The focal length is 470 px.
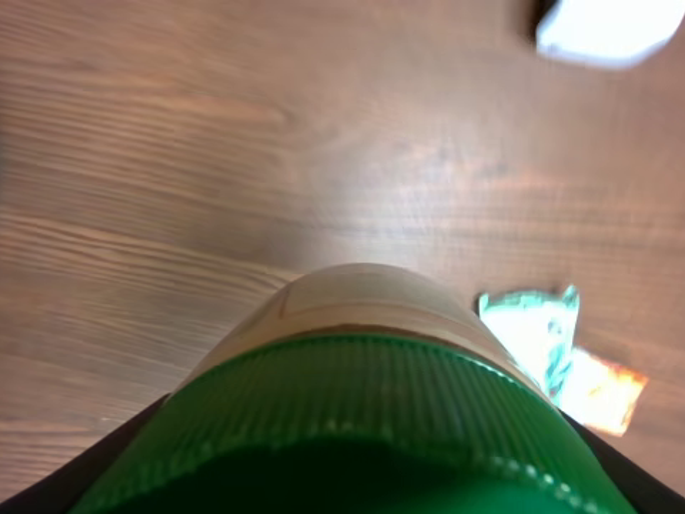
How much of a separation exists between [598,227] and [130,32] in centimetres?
41.6

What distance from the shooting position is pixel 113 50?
0.358 meters

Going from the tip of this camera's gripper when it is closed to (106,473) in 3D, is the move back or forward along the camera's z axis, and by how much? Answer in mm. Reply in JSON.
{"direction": "back", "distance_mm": 32}

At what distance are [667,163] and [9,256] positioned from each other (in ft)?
1.817

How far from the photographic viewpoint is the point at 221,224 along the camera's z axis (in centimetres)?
37.6

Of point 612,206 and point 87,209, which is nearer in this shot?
point 87,209

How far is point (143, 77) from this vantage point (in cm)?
36.1

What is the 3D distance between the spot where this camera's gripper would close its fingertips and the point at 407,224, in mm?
302

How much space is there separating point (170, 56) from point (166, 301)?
192 millimetres

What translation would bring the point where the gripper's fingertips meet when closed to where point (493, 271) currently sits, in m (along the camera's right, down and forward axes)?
(0.127, -0.021, 0.300)

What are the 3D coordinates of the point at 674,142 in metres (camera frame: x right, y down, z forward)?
(0.293, -0.102, 0.396)

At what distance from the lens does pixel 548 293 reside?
400mm

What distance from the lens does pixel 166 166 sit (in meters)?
0.369

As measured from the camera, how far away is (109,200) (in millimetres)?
368

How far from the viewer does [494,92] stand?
381mm

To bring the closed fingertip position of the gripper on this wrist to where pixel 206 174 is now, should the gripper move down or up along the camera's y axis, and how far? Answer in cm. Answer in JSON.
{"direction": "up", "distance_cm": 9.9}

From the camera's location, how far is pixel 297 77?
369mm

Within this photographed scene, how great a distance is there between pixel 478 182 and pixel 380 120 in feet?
0.318

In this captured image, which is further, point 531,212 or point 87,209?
point 531,212

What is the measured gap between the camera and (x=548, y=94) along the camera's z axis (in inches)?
15.12

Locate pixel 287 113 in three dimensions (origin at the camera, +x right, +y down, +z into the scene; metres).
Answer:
(-0.043, -0.114, 0.371)

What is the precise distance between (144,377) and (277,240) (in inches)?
6.16

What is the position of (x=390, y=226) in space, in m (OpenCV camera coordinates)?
(0.040, -0.025, 0.385)

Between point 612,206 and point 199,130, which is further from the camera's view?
point 612,206

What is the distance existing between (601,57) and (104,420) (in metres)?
0.497
